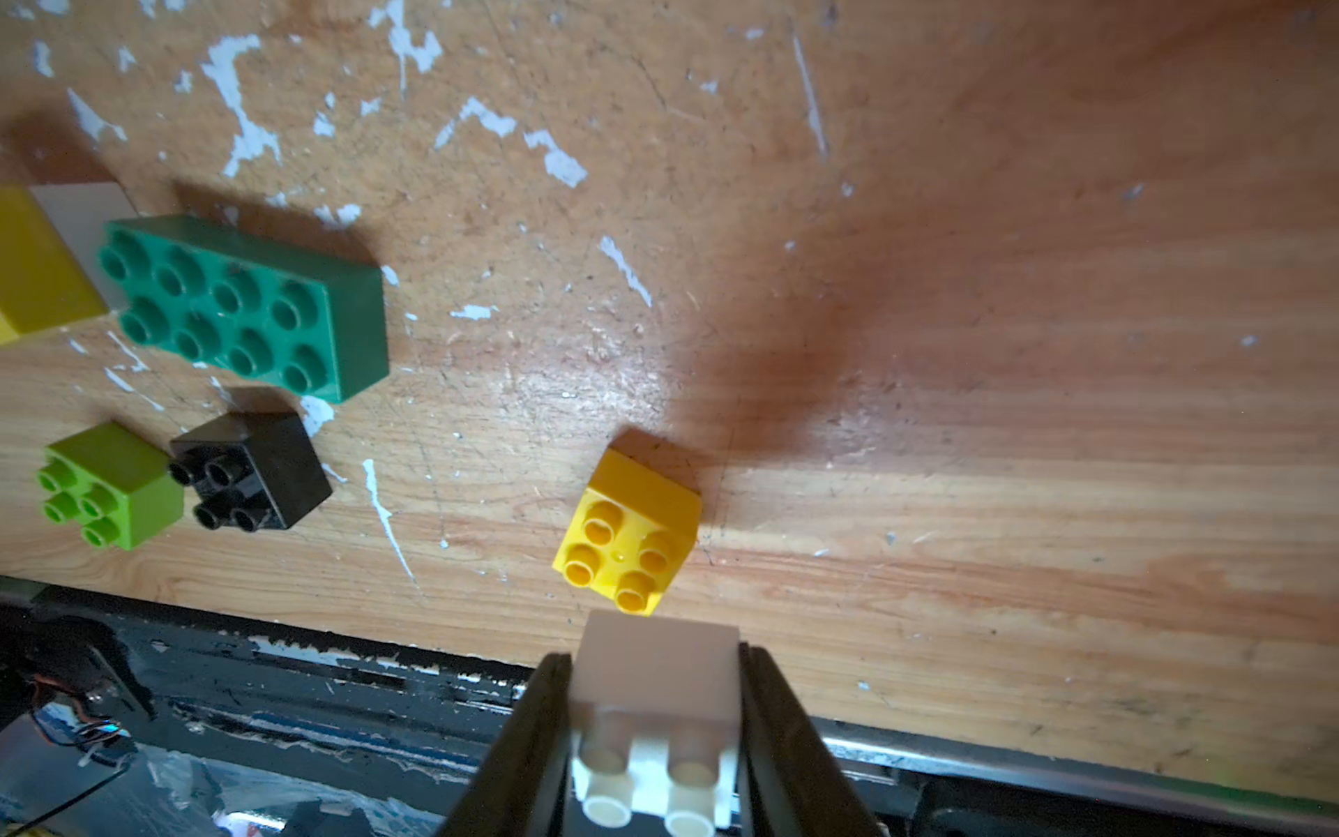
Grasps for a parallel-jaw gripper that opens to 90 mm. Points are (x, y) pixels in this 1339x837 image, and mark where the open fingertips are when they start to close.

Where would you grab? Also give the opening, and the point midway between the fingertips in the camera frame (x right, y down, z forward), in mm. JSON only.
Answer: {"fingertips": [[233, 373], [301, 536]], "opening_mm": 61, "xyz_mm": [-132, 17, 161]}

